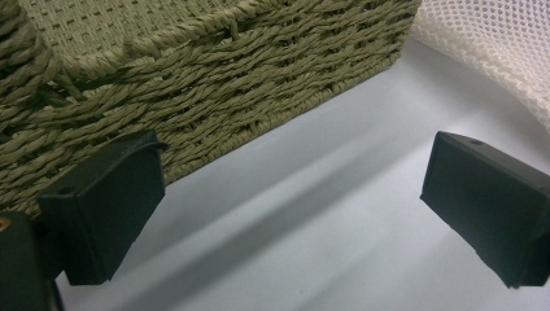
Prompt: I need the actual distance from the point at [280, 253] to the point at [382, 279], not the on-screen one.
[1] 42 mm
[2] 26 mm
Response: [1]

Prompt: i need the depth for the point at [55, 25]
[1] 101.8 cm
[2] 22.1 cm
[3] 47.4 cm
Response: [2]

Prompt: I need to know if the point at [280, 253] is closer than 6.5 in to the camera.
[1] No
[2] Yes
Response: [2]

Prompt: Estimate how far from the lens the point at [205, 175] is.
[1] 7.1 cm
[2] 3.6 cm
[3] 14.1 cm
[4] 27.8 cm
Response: [3]

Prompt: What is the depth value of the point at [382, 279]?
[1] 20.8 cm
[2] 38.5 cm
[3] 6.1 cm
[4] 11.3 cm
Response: [4]

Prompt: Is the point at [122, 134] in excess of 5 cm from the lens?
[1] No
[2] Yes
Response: [2]

